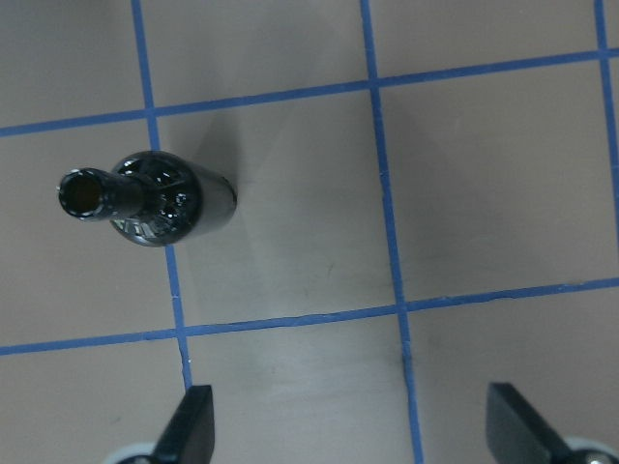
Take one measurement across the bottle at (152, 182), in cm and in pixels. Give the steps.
Actual size ≈ 6.9 cm
Edge pixels: (129, 239), (165, 152)
Size in the image = √((165 - 129)² + (239 - 152)²) = 94 px
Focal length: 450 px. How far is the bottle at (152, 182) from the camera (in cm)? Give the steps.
Distance = focal length × actual size / size in the image = 450 × 6.9 / 94 = 33.0 cm
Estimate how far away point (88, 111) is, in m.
0.480
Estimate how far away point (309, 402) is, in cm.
49.0
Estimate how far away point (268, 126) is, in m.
0.476
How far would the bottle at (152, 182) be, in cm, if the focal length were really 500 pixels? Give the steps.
Distance = focal length × actual size / size in the image = 500 × 6.9 / 94 = 36.7 cm
